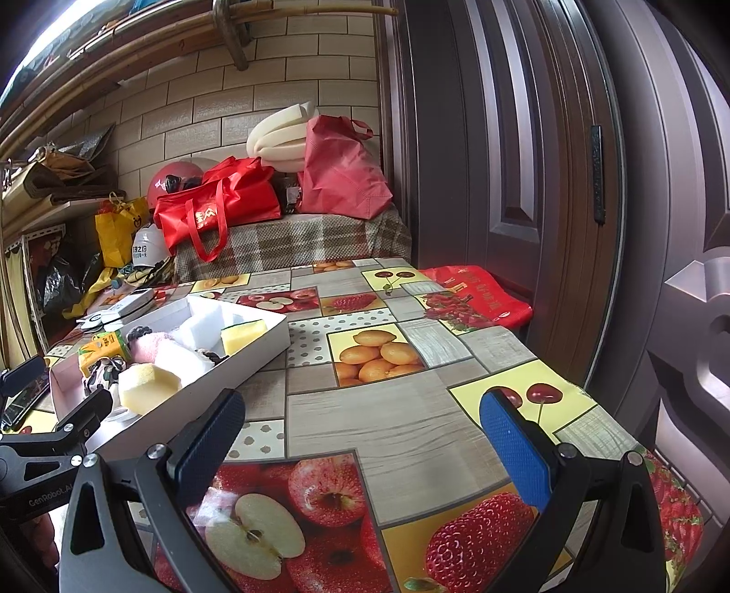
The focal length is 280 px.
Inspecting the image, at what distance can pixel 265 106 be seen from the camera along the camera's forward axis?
889 millimetres

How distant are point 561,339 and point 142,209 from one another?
4.451 feet

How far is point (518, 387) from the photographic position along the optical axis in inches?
9.80

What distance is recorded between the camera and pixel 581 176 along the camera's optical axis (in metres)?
0.280

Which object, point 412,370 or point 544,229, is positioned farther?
point 544,229

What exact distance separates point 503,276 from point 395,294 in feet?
1.294

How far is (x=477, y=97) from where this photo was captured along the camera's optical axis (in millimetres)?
622

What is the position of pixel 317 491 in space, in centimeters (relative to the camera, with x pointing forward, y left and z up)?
(16.5, 3.1, -12.7)

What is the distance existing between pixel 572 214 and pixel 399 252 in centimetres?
55.3

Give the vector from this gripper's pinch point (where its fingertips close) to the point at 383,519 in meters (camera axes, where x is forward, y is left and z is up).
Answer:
(0.014, -0.013, -0.098)

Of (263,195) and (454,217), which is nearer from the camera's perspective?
(263,195)

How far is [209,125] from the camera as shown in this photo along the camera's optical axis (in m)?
0.861

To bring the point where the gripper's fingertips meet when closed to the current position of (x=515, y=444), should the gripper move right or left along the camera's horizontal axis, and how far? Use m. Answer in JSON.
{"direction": "right", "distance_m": 0.050}

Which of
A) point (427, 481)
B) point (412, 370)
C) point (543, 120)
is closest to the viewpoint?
point (427, 481)

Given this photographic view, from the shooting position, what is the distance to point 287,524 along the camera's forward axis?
0.139 m

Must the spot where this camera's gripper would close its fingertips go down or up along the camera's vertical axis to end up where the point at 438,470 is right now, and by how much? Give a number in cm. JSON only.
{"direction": "down", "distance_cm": 8.2}

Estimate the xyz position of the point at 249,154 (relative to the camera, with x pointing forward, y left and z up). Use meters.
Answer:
(0.775, 0.369, 0.510)

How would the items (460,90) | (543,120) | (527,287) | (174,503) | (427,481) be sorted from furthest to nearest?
(460,90)
(527,287)
(543,120)
(427,481)
(174,503)

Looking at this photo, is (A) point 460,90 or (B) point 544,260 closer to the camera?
(B) point 544,260

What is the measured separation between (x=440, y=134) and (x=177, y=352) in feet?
2.837

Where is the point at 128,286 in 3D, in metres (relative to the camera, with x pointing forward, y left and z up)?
(0.734, 0.818, 0.079)

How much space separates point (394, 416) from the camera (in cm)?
23.8

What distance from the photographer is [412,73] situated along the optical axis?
25.06 inches

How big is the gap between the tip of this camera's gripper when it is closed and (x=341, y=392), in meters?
0.153

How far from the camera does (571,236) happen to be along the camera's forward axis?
0.328 metres

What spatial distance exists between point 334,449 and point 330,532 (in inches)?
2.96

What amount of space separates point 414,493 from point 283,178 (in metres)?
0.977
